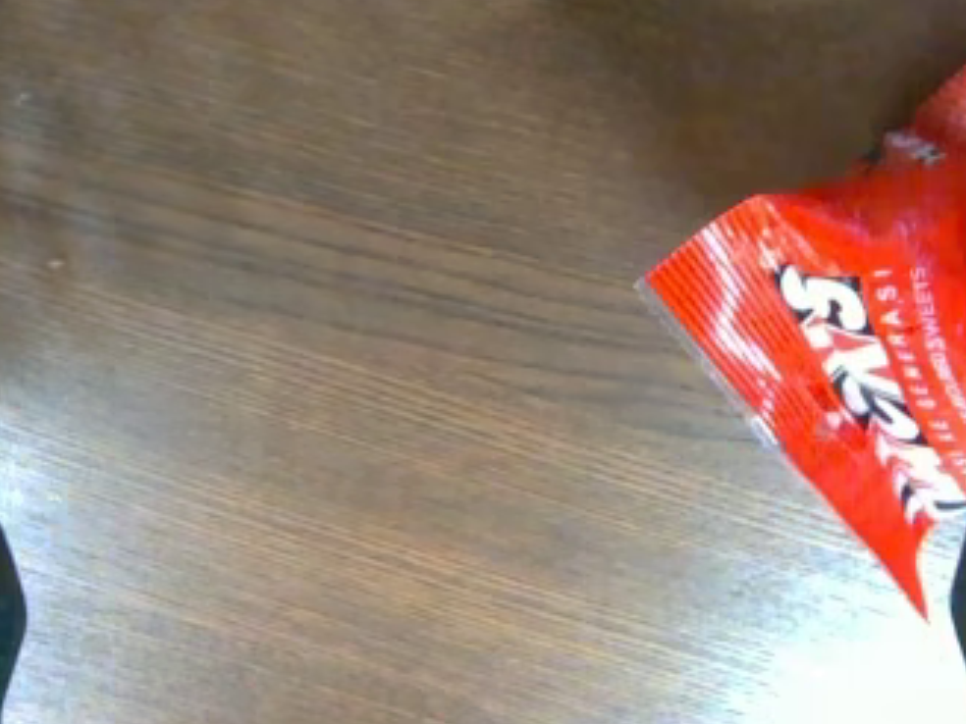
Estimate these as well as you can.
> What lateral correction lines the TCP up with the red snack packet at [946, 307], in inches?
The left/right gap between the gripper fingers and the red snack packet at [946, 307] measures 3.4 in to the right.
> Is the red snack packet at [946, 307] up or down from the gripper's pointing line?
To aim directly at the red snack packet at [946, 307], the end effector must shift, in its own frame, down.
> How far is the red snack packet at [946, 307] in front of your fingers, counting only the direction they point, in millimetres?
The fingertips would come level with the red snack packet at [946, 307] after a forward move of 86 mm.
